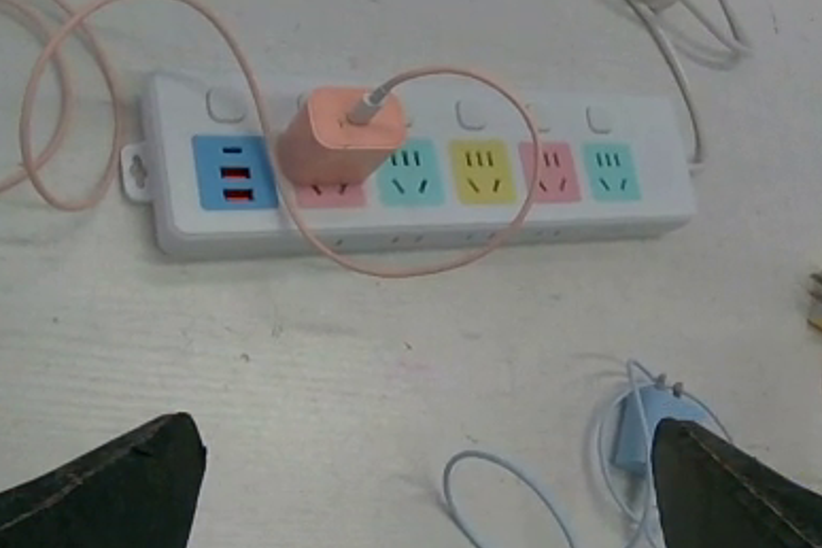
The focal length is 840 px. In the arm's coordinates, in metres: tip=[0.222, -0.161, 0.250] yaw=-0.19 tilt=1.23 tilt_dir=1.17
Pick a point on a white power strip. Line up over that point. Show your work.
White power strip: pixel (619, 181)
Spot straight below the gripper: (159, 520)
Offset right in the picture ≈ 0.218 m
Offset up in the picture ≈ 0.192 m
Picture right, in the arm's axes = (cos(yaw), sin(yaw)) = (cos(-0.19), sin(-0.19)) = (0.982, -0.189)
Picture up, in the arm's axes = (-sin(yaw), cos(yaw)) = (0.189, 0.982)
Move = offset right × picture right + offset up × picture up = 0.218 × (0.982, -0.189) + 0.192 × (0.189, 0.982) = (0.250, 0.147) m
Target = tip + move = (0.222, -0.161) + (0.250, 0.147) = (0.472, -0.014) m
Distance to move = √(0.250² + 0.147²) = 0.290 m
Lined up before the move (within 0.02 m)? 0.290 ≥ 0.02, so no
